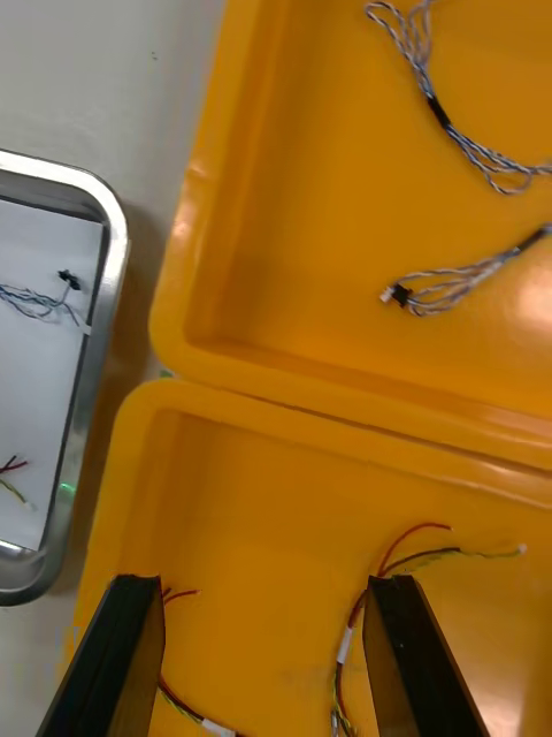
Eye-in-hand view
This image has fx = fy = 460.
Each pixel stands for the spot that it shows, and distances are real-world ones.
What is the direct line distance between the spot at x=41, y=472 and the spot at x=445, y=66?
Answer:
345 millimetres
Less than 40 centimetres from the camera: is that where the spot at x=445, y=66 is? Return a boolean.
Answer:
true
